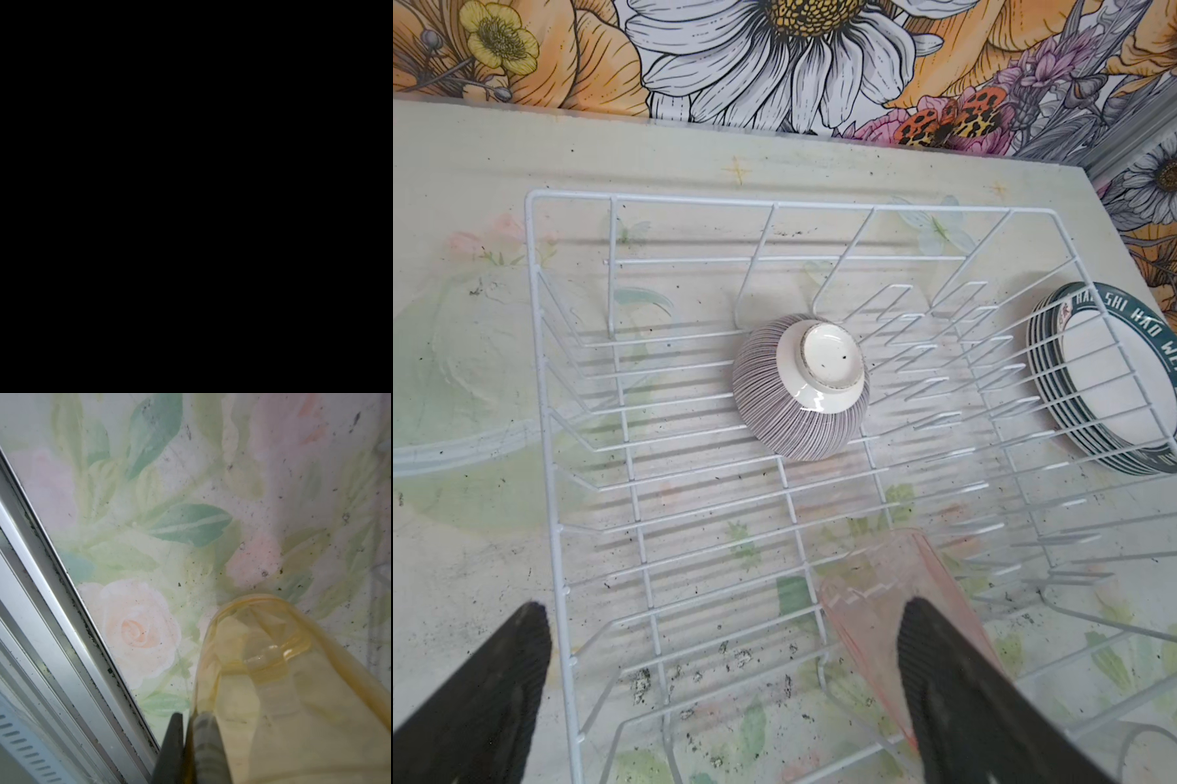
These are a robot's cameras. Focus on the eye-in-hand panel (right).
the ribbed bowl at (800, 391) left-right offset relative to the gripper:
5.4 centimeters right
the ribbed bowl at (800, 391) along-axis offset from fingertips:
20.8 centimeters
